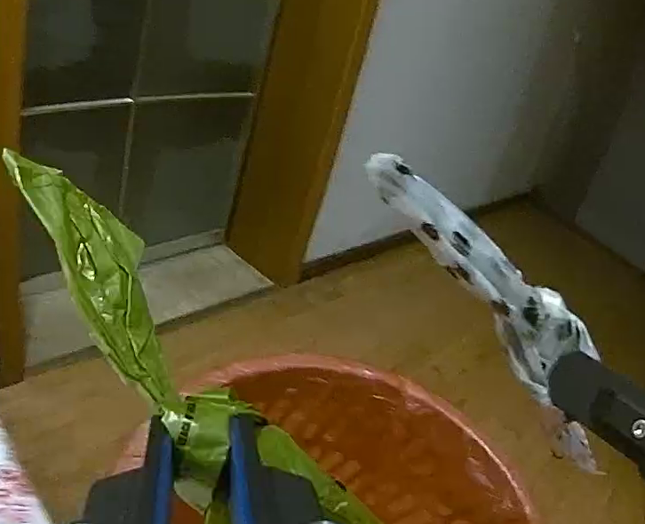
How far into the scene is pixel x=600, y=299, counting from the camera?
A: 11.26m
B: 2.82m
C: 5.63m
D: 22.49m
B: 2.82m
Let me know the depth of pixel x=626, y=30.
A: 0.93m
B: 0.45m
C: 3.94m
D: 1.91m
C: 3.94m
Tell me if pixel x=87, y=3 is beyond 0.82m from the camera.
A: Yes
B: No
A: Yes
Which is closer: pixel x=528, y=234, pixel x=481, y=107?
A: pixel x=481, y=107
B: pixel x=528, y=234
A: pixel x=481, y=107
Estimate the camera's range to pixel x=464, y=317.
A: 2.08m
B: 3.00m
A: 2.08m
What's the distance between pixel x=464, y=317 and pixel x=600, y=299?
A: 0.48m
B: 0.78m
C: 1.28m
C: 1.28m
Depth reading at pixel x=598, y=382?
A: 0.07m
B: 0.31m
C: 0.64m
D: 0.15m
D: 0.15m
